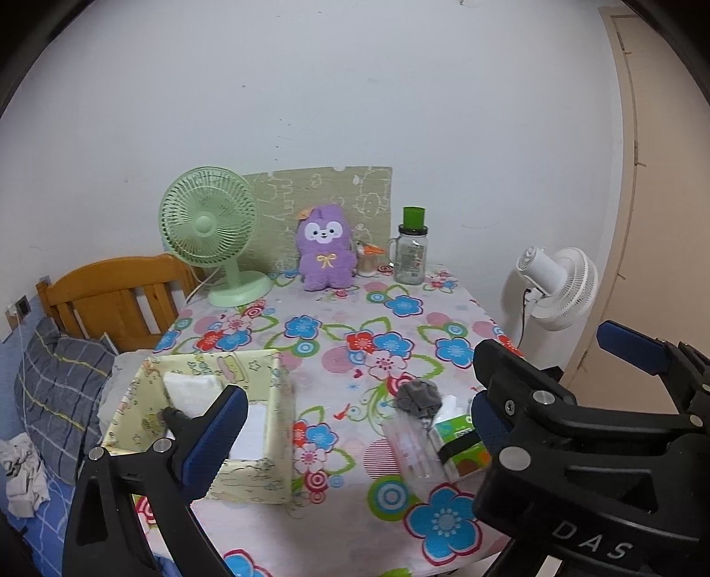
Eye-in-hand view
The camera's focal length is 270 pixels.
Operator: distance from camera to the green desk fan seen at (209, 231)? No need to be exact.
Robot: 455 millimetres
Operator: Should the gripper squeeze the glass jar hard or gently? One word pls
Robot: Gently
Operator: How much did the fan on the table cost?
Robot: Can't tell, the photo doesn't show what it cost.
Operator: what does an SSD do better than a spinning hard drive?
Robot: It reads and writes data much faster, since it has no moving parts.
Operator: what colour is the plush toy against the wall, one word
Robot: Purple
